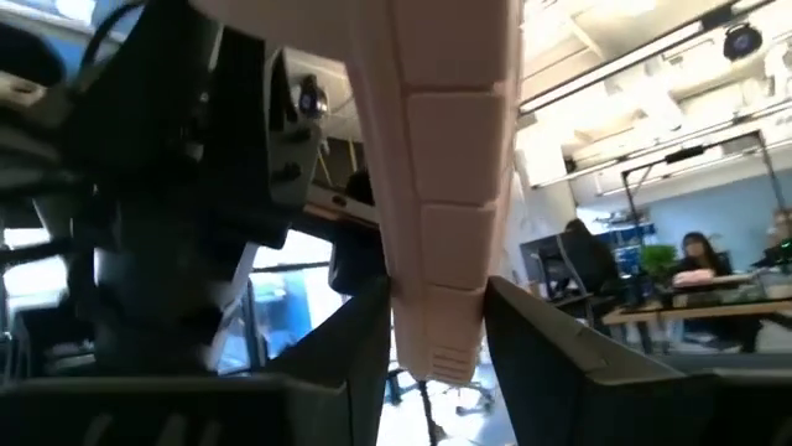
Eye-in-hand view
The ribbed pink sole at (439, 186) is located 1.4 in from the end effector's fingertips.
